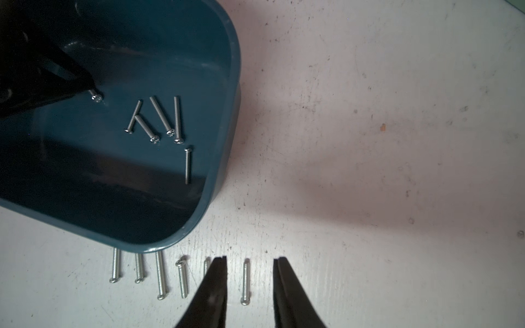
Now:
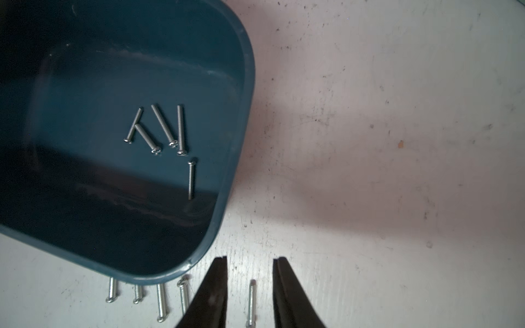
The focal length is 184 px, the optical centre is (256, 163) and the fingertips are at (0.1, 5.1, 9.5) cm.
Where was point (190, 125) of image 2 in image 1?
[186, 115]
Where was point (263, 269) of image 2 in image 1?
[256, 248]
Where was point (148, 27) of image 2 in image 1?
[145, 24]
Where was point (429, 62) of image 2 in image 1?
[408, 50]
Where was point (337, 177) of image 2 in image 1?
[324, 160]
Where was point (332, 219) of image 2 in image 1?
[320, 199]
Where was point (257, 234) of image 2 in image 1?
[250, 216]
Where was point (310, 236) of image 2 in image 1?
[299, 216]
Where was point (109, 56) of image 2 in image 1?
[110, 53]
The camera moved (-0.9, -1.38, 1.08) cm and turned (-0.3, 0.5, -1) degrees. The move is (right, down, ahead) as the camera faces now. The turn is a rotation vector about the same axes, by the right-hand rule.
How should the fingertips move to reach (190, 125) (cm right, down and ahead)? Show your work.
Match in image 1: (186, 115)
Lens distortion: small
Without the rotation = (186, 115) rotated by (0.3, -0.5, 1) degrees = (185, 113)
Disparity in y = 113 − 125 = -12 px
Pixels from centre = 113 − 163 = -50 px
Depth = (focal length × move down − pixels from centre × move ahead) ÷ disparity = (184 × (-1.38) − (-50) × 1.08) ÷ (-12) = (-253.92 − (-54)) ÷ (-12) = -199.92 ÷ (-12) = 16.7 cm
Right of the camera = (x − centre x) × depth ÷ focal length = (190 − 256) × 16.7 ÷ 184 = -6.0 cm
Down from the camera = (y − centre y) × depth ÷ focal length = (125 − 163) × 16.7 ÷ 184 = -3.4 cm
Offset = (right, down, depth) − fingertips = (-6.0, -3.4, 16.7) − (0.1, 5.1, 9.5) = (-6.1, -8.5, 7.2) cm
Between the fingers? no
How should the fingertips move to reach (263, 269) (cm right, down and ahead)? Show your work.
Match in image 1: (256, 248)
Lens distortion: small
Without the rotation = (256, 248) rotated by (0.3, -0.5, 1) degrees = (253, 247)
Disparity in y = 247 − 269 = -22 px
Pixels from centre = 247 − 163 = 84 px
Depth = (focal length × move down − pixels from centre × move ahead) ÷ disparity = (184 × (-1.38) − 84 × 1.08) ÷ (-22) = (-253.92 − 90.72) ÷ (-22) = -344.64 ÷ (-22) = 15.7 cm
Right of the camera ≈ 0.6 cm
Down from the camera ≈ 8.4 cm
Offset = (right, down, depth) − fingertips = (0.6, 8.4, 15.7) − (0.1, 5.1, 9.5) = (0.5, 3.3, 6.2) cm
Between the fingers? no
